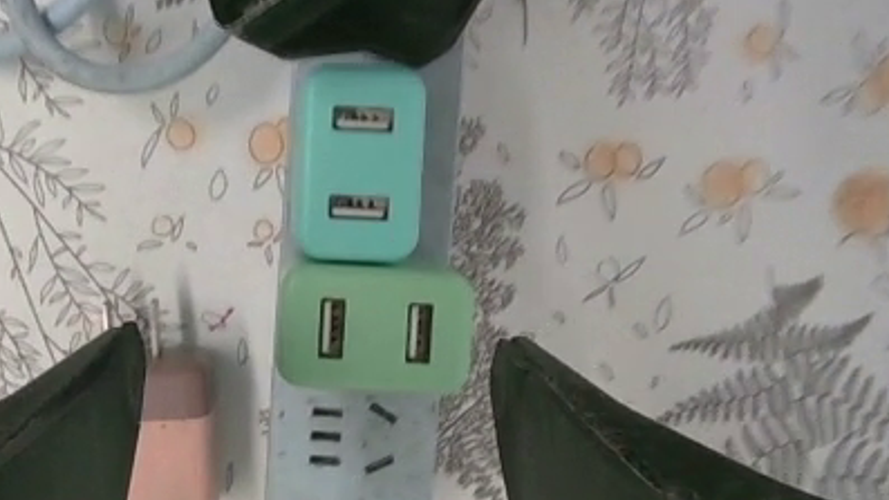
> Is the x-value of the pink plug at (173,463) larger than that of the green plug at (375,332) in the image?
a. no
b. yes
a.
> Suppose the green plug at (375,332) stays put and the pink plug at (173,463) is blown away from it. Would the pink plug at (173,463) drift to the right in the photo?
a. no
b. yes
a.
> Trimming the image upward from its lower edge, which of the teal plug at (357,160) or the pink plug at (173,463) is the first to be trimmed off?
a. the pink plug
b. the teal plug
a.
